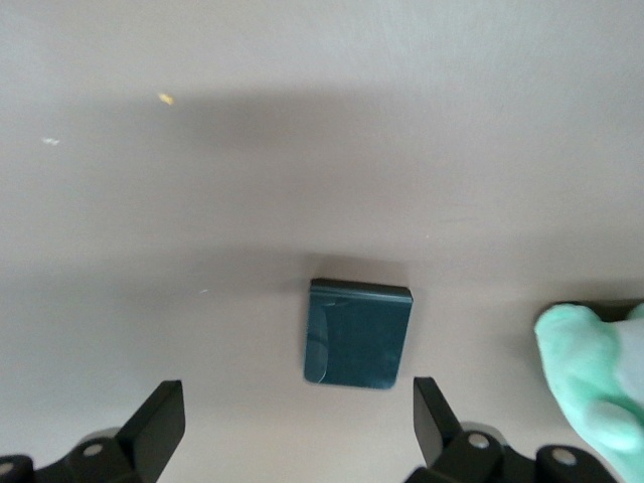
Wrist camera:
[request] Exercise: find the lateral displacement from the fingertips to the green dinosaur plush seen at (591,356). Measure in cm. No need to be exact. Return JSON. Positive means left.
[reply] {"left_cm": -17}
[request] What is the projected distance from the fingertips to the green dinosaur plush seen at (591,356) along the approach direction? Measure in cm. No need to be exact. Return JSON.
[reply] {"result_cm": 6}
